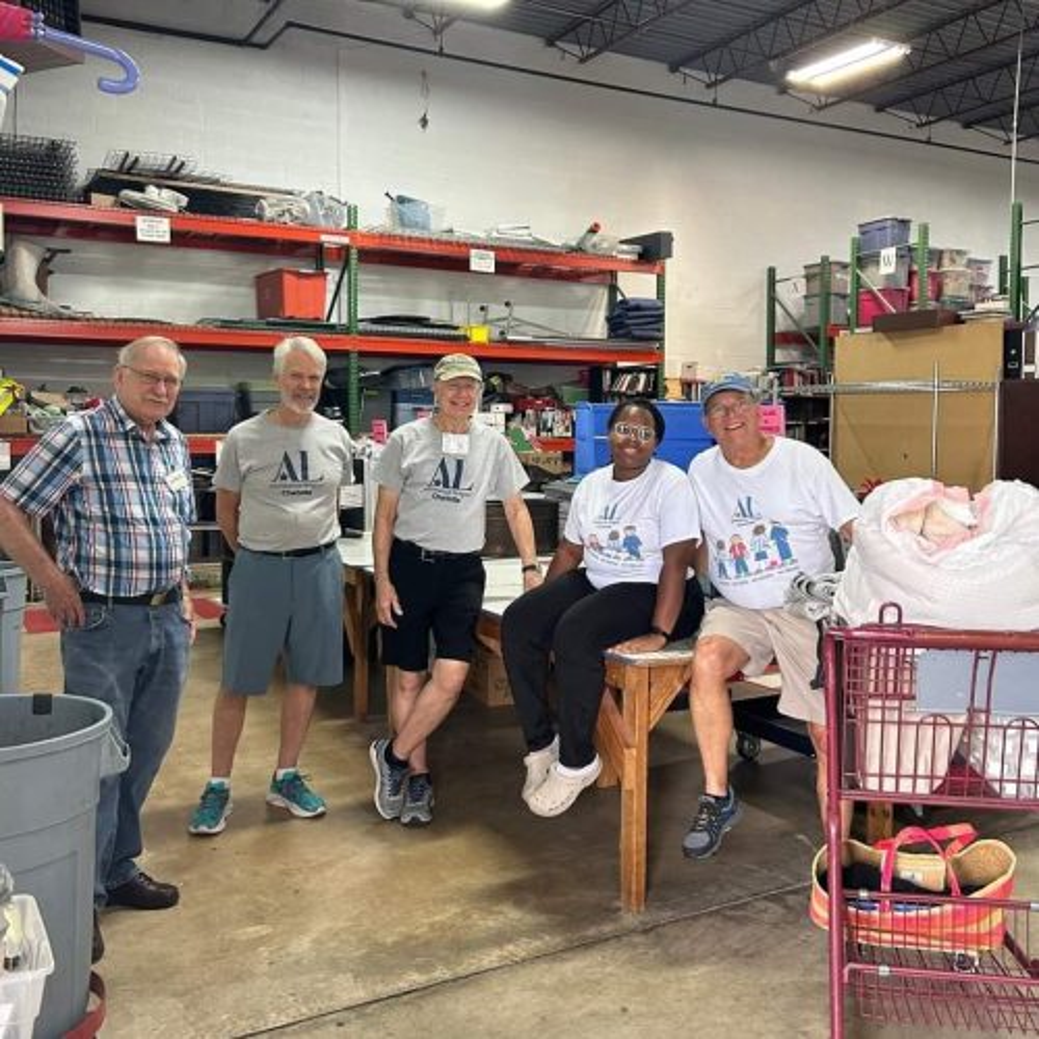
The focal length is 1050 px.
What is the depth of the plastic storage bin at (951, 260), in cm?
966.8
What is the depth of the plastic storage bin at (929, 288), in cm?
955.5
